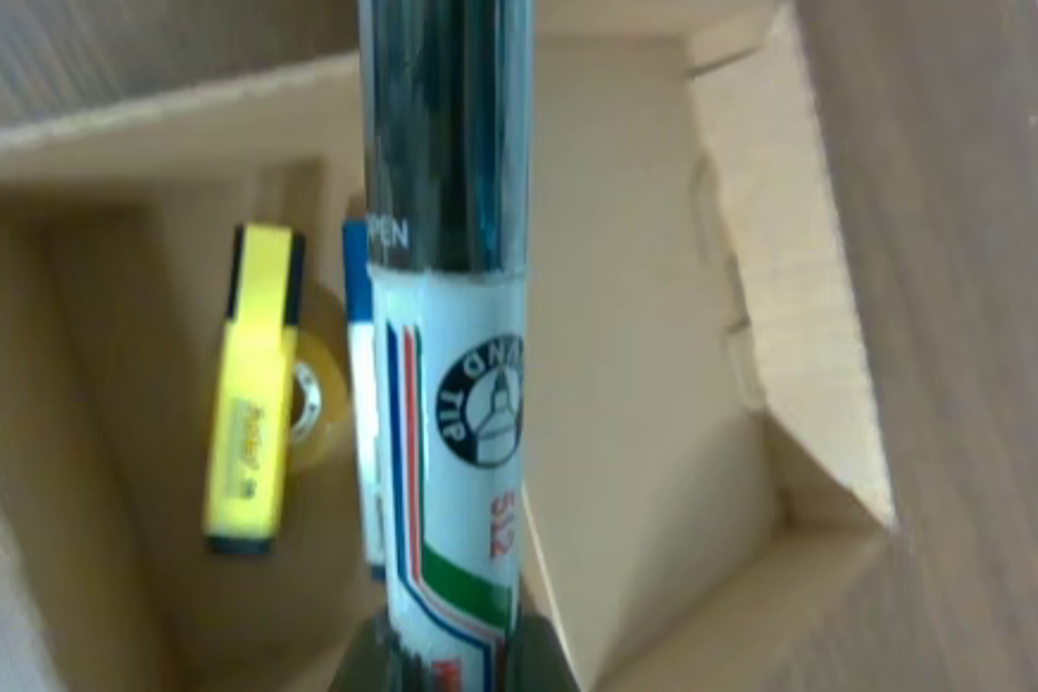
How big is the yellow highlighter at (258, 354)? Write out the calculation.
True size ≈ 11.5 cm
Edge pixels: (237, 552), (272, 226)
Size in pixels = √((272 − 237)² + (552 − 226)²) = 328 px
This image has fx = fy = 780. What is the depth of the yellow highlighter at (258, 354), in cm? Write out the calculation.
Distance from the camera = focal length × true size ÷ size in pixels = 780 × 11.5 ÷ 328 = 27.3 cm
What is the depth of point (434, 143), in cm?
6.8
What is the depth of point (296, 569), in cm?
30.6
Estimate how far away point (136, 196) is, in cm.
28.0
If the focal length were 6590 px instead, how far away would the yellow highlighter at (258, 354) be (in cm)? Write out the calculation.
Distance from the camera = focal length × true size ÷ size in pixels = 6590 × 11.5 ÷ 328 = 231.1 cm
